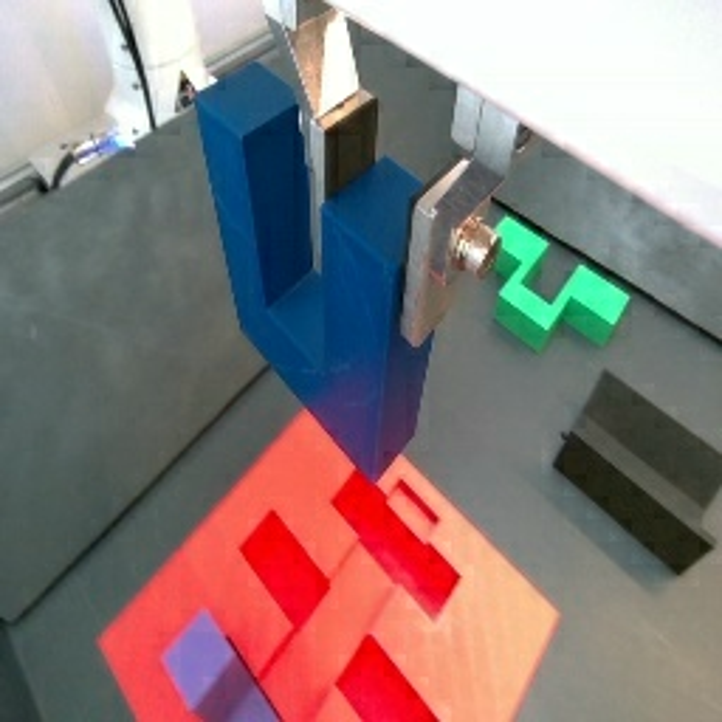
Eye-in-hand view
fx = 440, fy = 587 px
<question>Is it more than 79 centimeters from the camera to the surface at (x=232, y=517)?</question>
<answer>no</answer>
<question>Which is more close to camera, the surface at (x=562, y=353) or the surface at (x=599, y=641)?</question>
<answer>the surface at (x=599, y=641)</answer>
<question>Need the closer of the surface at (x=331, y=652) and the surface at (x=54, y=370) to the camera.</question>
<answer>the surface at (x=331, y=652)</answer>
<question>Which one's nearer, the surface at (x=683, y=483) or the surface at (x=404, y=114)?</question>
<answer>the surface at (x=683, y=483)</answer>
